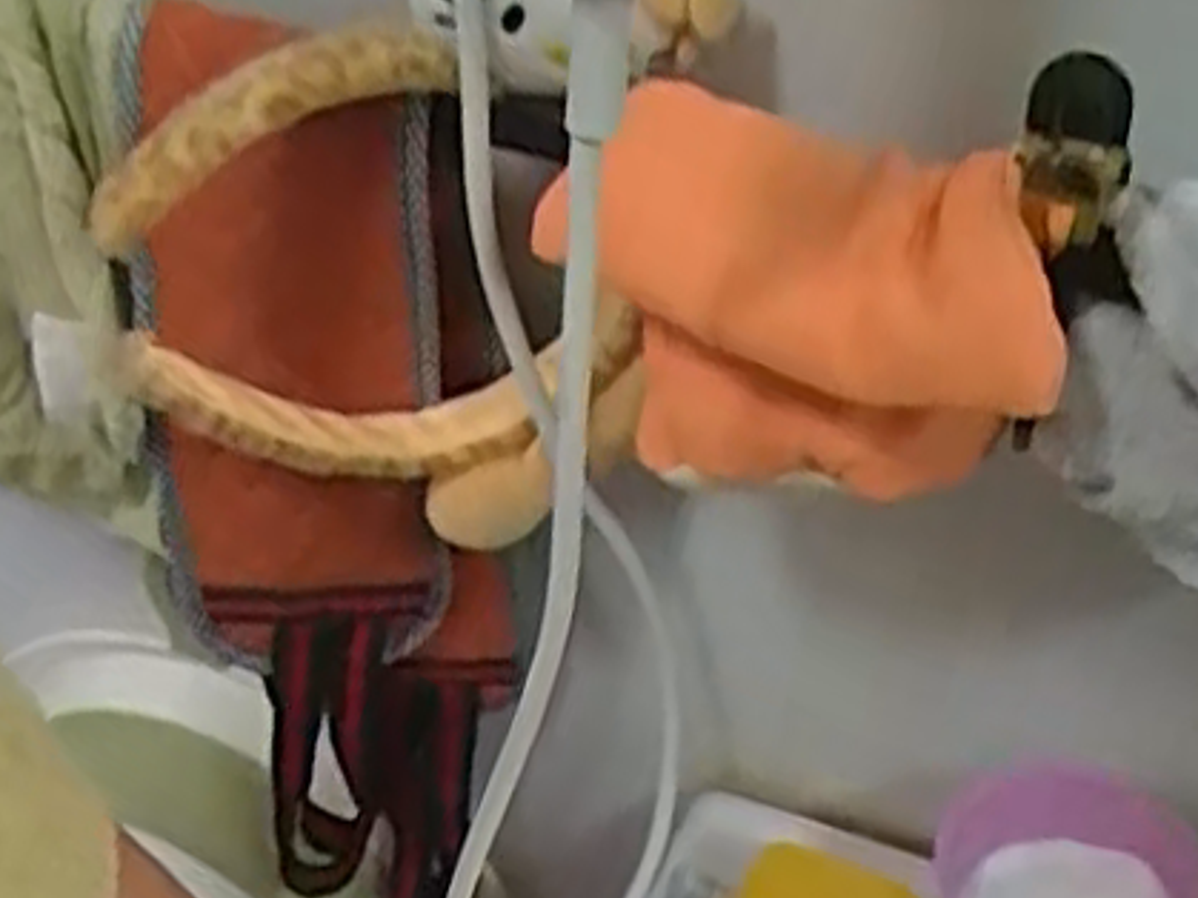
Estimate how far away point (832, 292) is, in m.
0.389
